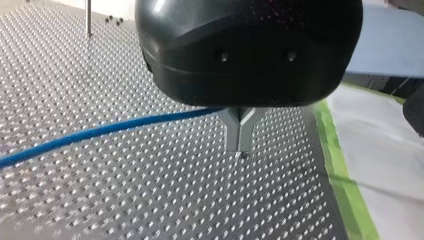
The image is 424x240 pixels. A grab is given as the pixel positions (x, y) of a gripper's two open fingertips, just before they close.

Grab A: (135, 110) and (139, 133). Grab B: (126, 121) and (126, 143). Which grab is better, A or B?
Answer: B

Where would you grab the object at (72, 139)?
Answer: [[91, 126], [100, 152]]

